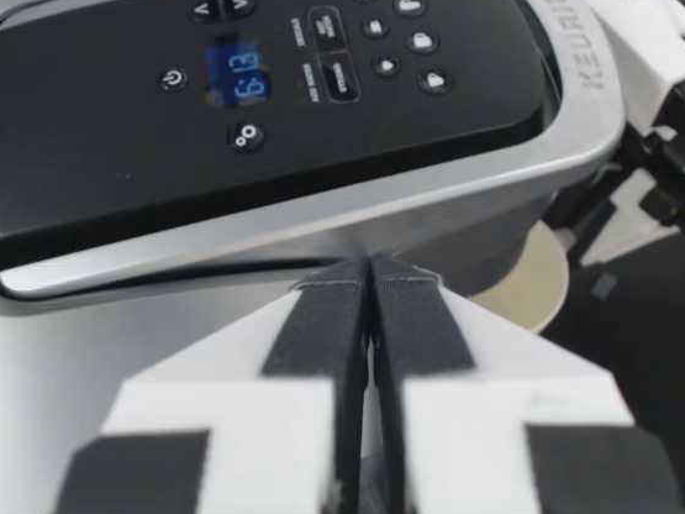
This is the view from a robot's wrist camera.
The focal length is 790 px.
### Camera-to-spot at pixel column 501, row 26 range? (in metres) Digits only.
0.249

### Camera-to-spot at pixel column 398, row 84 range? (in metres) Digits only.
0.235

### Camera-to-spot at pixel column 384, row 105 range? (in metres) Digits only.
0.232

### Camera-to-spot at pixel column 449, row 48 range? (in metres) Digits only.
0.242

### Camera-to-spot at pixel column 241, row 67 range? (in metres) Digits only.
0.239

